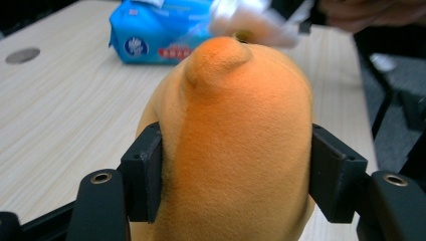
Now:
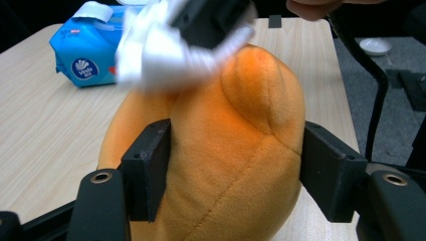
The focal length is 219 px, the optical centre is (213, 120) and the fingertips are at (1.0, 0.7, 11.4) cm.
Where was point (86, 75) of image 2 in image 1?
[136, 53]
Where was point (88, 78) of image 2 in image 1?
[137, 56]
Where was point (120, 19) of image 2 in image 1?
[172, 6]
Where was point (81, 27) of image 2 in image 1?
[139, 9]
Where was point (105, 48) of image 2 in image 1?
[159, 31]
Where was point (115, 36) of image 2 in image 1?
[169, 20]
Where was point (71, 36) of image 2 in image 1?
[130, 16]
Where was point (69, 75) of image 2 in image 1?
[119, 50]
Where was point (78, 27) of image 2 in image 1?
[136, 9]
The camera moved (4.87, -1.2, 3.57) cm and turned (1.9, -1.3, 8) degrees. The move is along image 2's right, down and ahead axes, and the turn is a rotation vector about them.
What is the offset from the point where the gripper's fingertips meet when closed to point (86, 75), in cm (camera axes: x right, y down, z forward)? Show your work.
In image 1: (136, 53)
Lens distortion: small
Corrected for the turn = (136, 53) rotated by (-1.9, 1.3, -8) degrees = (134, 72)
Parallax in x = 134 - 86 = 48 px
Pixels from centre = 134 - 213 = -79 px
Depth = (focal length * move right - pixels from centre * move ahead) / parallax = (219 * 4.87 - (-79) * 3.57) / 48 = (1066.53 - (-282.03)) / 48 = 1348.56 / 48 = 28.1 cm
Right of the camera = (x - centre x) * depth / focal length = (86 - 213) * 28.1 / 219 = -16.3 cm
Down from the camera = (y - centre y) * depth / focal length = (75 - 120) * 28.1 / 219 = -5.8 cm
From the fingertips = (right, down, depth) - fingertips = (-16.3, -5.8, 28.1) - (1.0, 0.7, 11.4) = (-17.3, -6.5, 16.7) cm
If I closed now, would that point be between the fingertips? no
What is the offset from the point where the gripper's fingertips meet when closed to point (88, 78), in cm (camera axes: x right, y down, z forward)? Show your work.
In image 1: (137, 56)
Lens distortion: small
Corrected for the turn = (137, 56) rotated by (-1.9, 1.3, -8) degrees = (136, 75)
Parallax in x = 136 - 88 = 48 px
Pixels from centre = 136 - 213 = -77 px
Depth = (focal length * move right - pixels from centre * move ahead) / parallax = (219 * 4.87 - (-77) * 3.57) / 48 = (1066.53 - (-274.89)) / 48 = 1341.42 / 48 = 27.9 cm
Right of the camera = (x - centre x) * depth / focal length = (88 - 213) * 27.9 / 219 = -15.9 cm
Down from the camera = (y - centre y) * depth / focal length = (78 - 120) * 27.9 / 219 = -5.4 cm
From the fingertips = (right, down, depth) - fingertips = (-15.9, -5.4, 27.9) - (1.0, 0.7, 11.4) = (-16.9, -6.1, 16.5) cm
If I closed now, would that point be between the fingertips? no
